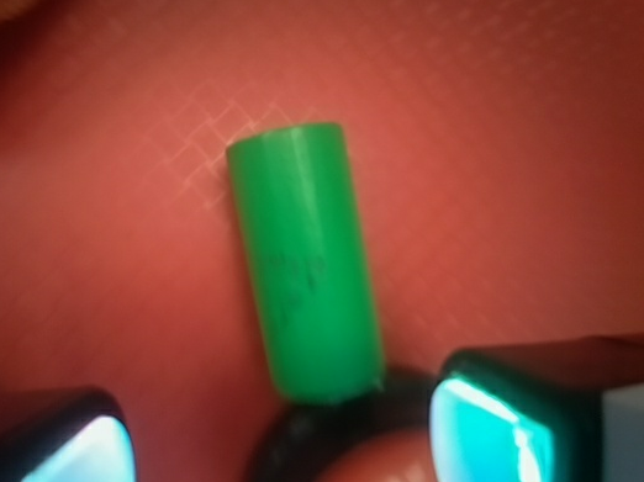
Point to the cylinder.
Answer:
[305,261]

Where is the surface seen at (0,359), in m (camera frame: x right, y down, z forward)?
(-0.087, 0.032, 0.098)

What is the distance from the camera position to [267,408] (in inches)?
4.57

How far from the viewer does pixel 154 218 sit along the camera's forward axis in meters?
0.108

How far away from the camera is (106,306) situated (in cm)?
10.5

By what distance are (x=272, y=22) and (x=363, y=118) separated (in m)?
0.038

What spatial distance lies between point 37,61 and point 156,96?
3.3cm

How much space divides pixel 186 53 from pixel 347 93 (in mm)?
47

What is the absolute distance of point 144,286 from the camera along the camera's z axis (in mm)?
108

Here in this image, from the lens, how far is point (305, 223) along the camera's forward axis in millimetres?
89

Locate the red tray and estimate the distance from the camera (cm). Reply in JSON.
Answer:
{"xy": [531, 149], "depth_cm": 13.9}

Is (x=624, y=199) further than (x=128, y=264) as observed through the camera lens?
Yes

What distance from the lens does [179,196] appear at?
0.110 metres

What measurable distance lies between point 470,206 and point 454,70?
0.043m

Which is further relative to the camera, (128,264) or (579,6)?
(579,6)

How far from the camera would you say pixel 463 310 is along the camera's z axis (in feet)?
0.436

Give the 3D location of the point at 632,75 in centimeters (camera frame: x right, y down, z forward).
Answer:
(11.7, -6.3, 15.2)

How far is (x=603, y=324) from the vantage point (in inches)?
5.87
